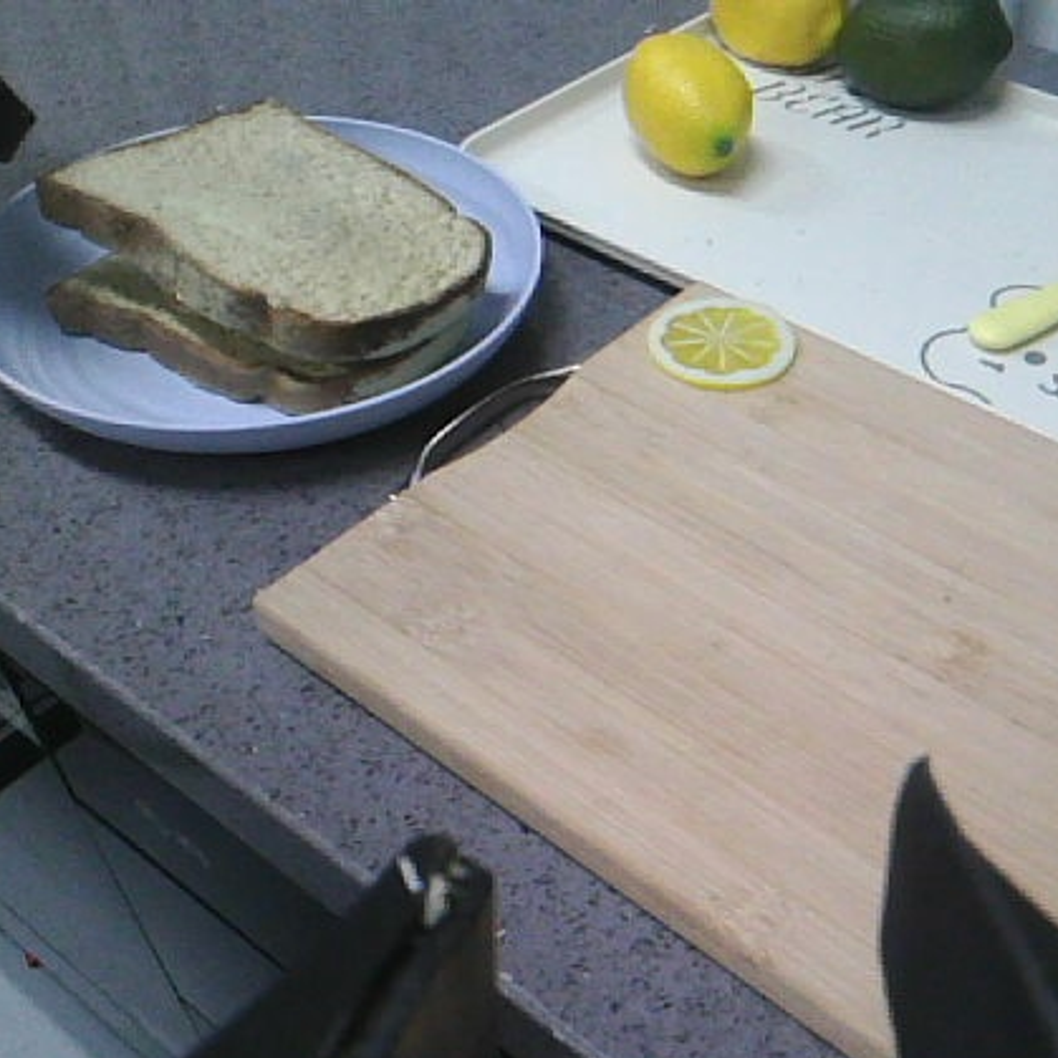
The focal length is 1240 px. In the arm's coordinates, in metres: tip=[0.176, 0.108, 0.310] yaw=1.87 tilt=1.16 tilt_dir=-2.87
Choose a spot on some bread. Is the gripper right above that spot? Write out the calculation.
Bread: pixel (263, 220)
Spot straight below the gripper: below the picture
Offset right in the picture ≈ -0.140 m
Offset up in the picture ≈ 0.363 m
Picture right, in the arm's axes = (cos(yaw), sin(yaw)) = (cos(1.87), sin(1.87)) = (-0.295, 0.956)
Picture up, in the arm's axes = (-sin(yaw), cos(yaw)) = (-0.956, -0.295)
Move = offset right × picture right + offset up × picture up = -0.140 × (-0.295, 0.956) + 0.363 × (-0.956, -0.295) = (-0.306, -0.241) m
Goal = tip + move = (0.176, 0.108) + (-0.306, -0.241) = (-0.130, -0.133) m
Length of the move = √((-0.306)² + (-0.241)²) = 0.390 m
Lined up (within 0.02 m)? 0.390 ≥ 0.02, so no
